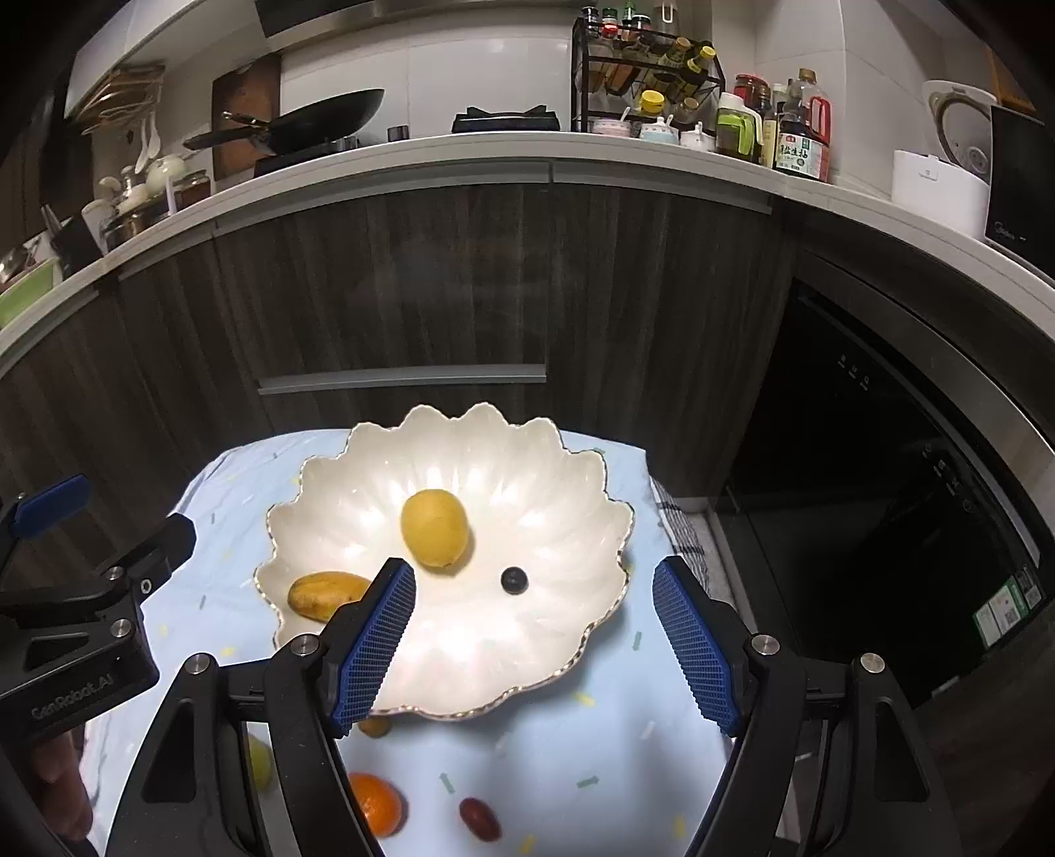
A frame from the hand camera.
[request] Please work out how wide the lemon at (x=434, y=522) is.
A. 11.6 cm
B. 5.3 cm
C. 25.4 cm
[reply] B.
[request] How long would a straight line from the lemon at (x=434, y=522) to the blueberry at (x=514, y=581) be?
A. 3.7 cm
B. 7.6 cm
[reply] B.
[request] Need depth of the lemon at (x=434, y=522) from the camera.
A. 48.4 cm
B. 30.3 cm
[reply] B.
